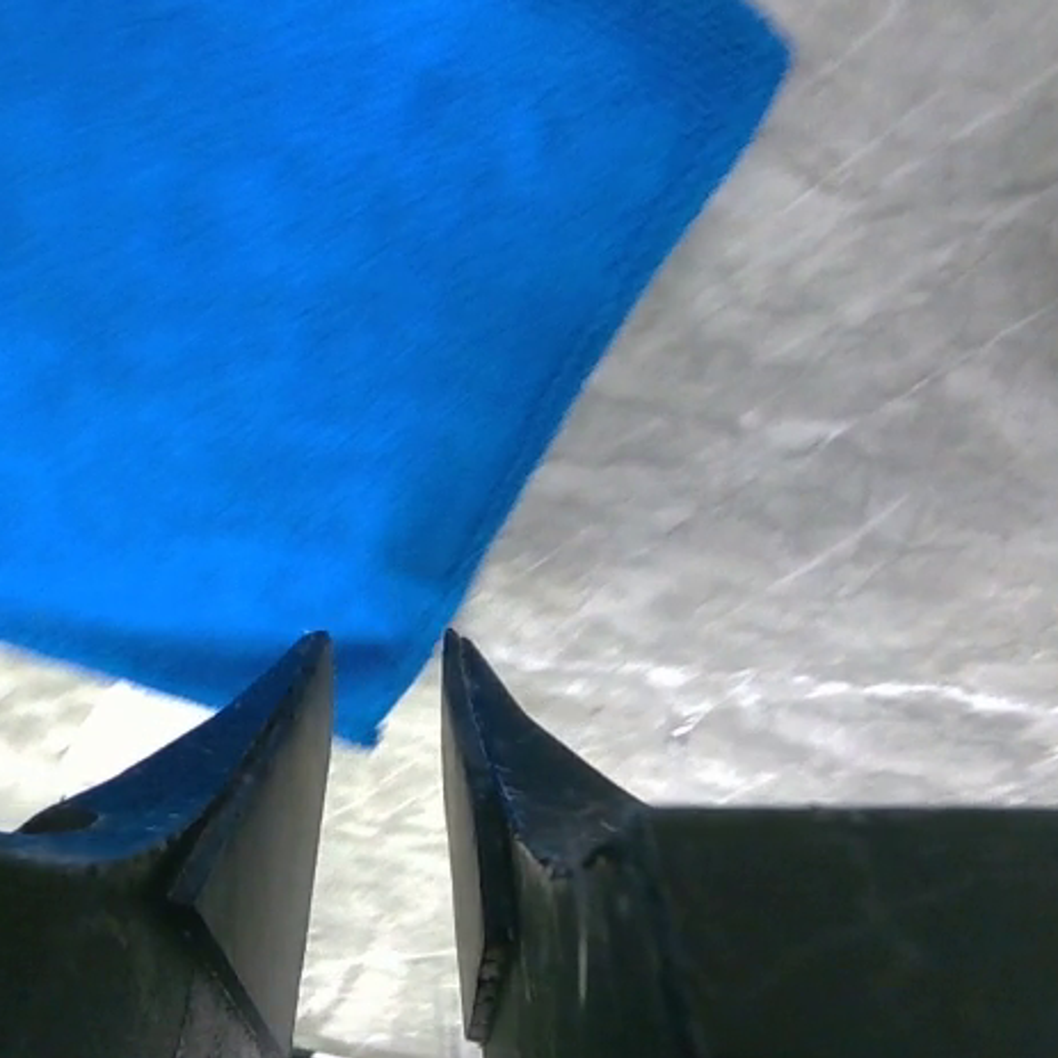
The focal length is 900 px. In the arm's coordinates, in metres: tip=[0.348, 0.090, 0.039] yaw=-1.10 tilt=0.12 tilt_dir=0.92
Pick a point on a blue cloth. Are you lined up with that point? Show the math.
Blue cloth: at (140, 341)
Spot straight below the gripper: (396, 549)
Error right in the picture ≈ -0.039 m
Error up in the picture ≈ 0.044 m
Picture right, in the arm's axes = (cos(yaw), sin(yaw)) = (cos(-1.10), sin(-1.10)) = (0.454, -0.891)
Picture up, in the arm's axes = (-sin(yaw), cos(yaw)) = (0.891, 0.454)
Move = error right * picture right + error up * picture up = -0.039 * (0.454, -0.891) + 0.044 * (0.891, 0.454) = (0.021, 0.055) m
Goal = tip + move = (0.348, 0.090) + (0.021, 0.055) = (0.369, 0.145) m
Length of the move = sqrt(0.021^2 + 0.055^2) = 0.059 m
Lined up (within 0.02 m)? 0.059 >= 0.02, so no
